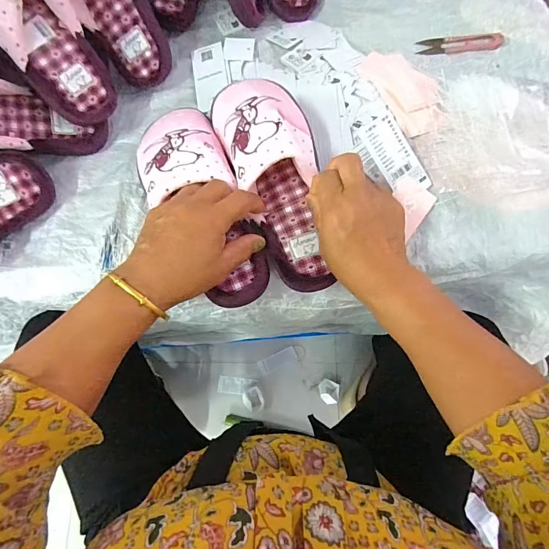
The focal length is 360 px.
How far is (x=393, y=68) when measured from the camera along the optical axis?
0.463 metres

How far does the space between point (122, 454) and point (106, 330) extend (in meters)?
0.295

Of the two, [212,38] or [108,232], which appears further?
[212,38]

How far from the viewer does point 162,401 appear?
543 mm

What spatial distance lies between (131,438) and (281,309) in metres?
0.272

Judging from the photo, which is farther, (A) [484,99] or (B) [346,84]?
(B) [346,84]

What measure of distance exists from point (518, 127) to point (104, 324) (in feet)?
1.483

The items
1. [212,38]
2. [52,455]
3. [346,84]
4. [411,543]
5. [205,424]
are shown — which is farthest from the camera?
[205,424]

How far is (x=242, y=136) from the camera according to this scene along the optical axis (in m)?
0.358

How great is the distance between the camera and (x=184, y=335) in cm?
67.3

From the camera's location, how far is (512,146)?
38.3 cm

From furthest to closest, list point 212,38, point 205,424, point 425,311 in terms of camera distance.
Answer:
point 205,424 > point 212,38 > point 425,311

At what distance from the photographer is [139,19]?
0.430 metres

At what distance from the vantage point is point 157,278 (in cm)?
29.6

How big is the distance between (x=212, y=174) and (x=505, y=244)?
0.321m

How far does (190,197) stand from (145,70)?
9.54 inches

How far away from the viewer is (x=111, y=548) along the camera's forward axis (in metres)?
0.218

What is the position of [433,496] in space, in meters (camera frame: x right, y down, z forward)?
(0.197, 0.276, 0.449)

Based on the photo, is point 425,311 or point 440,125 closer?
point 425,311

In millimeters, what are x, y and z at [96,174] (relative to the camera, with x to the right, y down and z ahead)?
(-218, -122, 443)

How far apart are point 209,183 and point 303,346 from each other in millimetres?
612

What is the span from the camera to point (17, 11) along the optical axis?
35.3cm

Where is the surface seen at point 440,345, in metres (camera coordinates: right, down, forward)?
(0.134, 0.058, 0.292)
